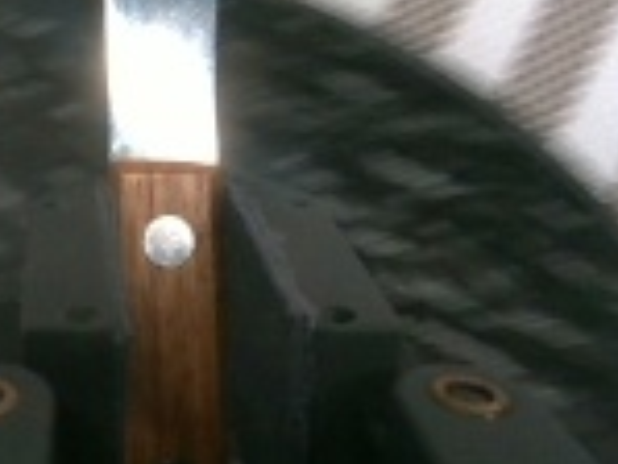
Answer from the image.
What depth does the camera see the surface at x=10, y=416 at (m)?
Approximately 0.065 m.
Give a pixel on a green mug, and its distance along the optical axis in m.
Not in this picture.
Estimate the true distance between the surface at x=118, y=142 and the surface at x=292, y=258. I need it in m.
Approximately 0.025 m.
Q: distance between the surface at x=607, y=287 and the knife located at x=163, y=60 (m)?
Approximately 0.071 m.
